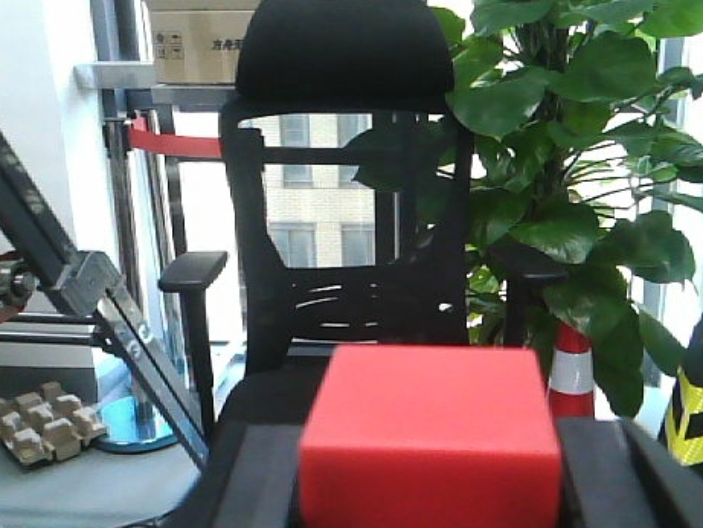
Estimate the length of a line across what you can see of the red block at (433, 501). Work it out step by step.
Physical size ~ 3.0 cm
Endpoints: (301, 501), (557, 501)
Apparent size = 557 - 301 = 256 px
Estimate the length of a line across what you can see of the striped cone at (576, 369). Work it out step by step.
Physical size ~ 8.4 cm
Endpoints: (551, 369), (592, 369)
Apparent size = 592 - 551 = 41 px
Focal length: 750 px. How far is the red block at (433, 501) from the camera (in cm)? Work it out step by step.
Distance = focal length * physical size / apparent size = 750 * 3.0 / 256 = 8.8 cm
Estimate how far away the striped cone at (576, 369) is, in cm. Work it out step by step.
Distance = focal length * physical size / apparent size = 750 * 8.4 / 41 = 153.7 cm
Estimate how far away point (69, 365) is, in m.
2.253
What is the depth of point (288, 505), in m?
0.083
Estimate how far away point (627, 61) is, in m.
1.413
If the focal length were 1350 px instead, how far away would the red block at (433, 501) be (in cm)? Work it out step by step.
Distance = focal length * physical size / apparent size = 1350 * 3.0 / 256 = 15.8 cm
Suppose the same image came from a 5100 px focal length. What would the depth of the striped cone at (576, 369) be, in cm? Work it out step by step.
Distance = focal length * physical size / apparent size = 5100 * 8.4 / 41 = 1044.9 cm
